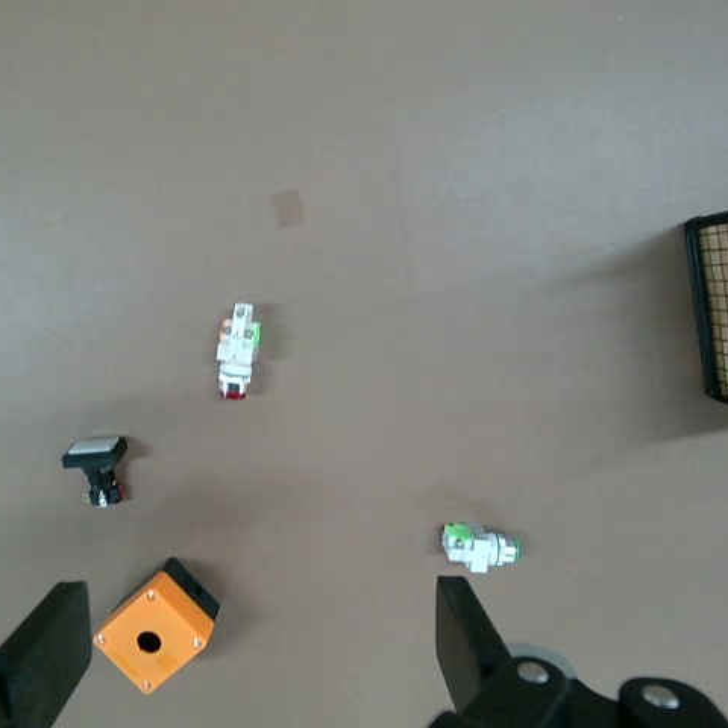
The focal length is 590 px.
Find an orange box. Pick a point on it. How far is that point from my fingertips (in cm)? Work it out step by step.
Where the fingertips would meet: pixel (266, 592), depth ≈ 16.4 cm
Orange box: pixel (155, 633), depth ≈ 51.0 cm
Forward = object depth − fingertip depth = 51.0 − 16.4 = 34.6 cm
Right of the fingertips ≈ -11.9 cm
Down from the fingertips ≈ 16.7 cm
Distance = √(forward² + right² + down²) = √(34.6² + (-11.9)² + 16.7²) = 40.2 cm
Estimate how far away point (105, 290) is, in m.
0.53
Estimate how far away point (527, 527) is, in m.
0.54
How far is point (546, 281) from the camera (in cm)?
51.1
